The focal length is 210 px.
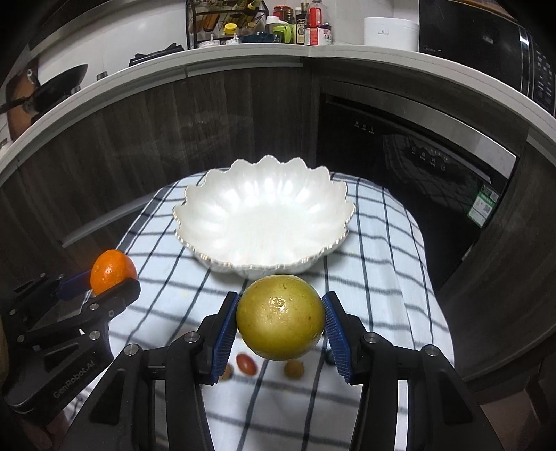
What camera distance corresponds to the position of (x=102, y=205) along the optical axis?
48.2 centimetres

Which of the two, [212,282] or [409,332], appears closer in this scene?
[409,332]

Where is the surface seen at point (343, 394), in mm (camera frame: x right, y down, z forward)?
(68, 170, 181)

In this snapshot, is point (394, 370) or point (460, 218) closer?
point (394, 370)

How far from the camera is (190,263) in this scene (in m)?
0.319

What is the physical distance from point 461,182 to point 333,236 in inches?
12.43

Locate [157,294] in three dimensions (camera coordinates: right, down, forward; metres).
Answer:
(-0.185, 0.083, 0.277)

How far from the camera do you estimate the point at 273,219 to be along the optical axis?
0.382 metres

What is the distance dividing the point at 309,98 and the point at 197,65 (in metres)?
0.384

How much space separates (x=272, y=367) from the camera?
0.689ft

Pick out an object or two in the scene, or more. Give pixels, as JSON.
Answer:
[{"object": "white bowl", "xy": [215, 258]}]

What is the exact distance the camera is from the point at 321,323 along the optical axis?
9.5cm

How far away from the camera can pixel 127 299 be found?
0.121 m

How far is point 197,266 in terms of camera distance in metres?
0.315

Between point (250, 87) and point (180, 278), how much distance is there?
54.3cm

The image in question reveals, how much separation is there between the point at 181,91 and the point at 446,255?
31.06 inches

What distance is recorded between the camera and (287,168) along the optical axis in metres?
0.420

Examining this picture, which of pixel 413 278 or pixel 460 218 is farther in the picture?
pixel 460 218
